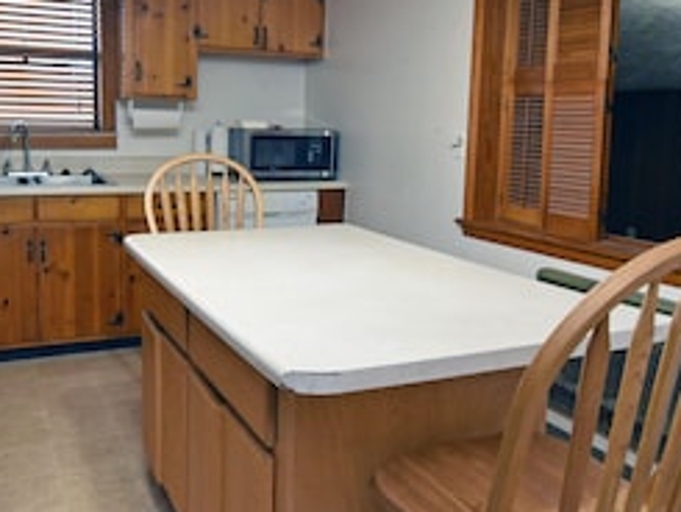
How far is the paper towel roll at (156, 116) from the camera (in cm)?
436.3
